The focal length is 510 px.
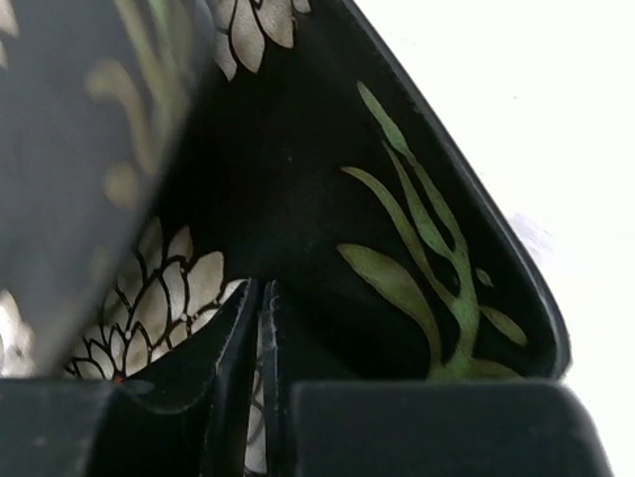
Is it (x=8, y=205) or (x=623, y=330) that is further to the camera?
(x=8, y=205)

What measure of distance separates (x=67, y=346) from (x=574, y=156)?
0.173 meters

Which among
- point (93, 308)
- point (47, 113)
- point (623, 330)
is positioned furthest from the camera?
point (93, 308)

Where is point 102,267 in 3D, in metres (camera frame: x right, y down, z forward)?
(-0.071, 0.010, 0.164)

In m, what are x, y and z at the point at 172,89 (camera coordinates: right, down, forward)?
(-0.043, -0.043, 0.147)

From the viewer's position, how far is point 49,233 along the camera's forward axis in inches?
6.12

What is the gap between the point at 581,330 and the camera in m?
0.128

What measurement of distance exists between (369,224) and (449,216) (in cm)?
2.5

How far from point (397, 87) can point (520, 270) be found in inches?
1.94

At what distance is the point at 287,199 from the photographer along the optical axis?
15.0cm

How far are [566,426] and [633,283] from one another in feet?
0.353

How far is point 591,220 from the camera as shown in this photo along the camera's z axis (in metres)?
0.128

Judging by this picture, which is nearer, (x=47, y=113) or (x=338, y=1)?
(x=338, y=1)

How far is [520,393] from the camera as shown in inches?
1.35

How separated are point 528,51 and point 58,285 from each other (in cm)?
15.2

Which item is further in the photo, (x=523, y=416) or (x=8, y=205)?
(x=8, y=205)

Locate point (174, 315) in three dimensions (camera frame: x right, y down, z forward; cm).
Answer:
(-4.7, 2.5, 16.7)

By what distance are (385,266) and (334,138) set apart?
3.7cm

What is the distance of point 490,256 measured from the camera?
111mm

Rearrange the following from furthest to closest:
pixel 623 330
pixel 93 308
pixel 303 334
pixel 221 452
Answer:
pixel 93 308, pixel 623 330, pixel 303 334, pixel 221 452

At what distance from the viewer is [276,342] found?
97 millimetres

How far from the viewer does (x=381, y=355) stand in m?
0.134

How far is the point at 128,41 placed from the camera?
0.143m
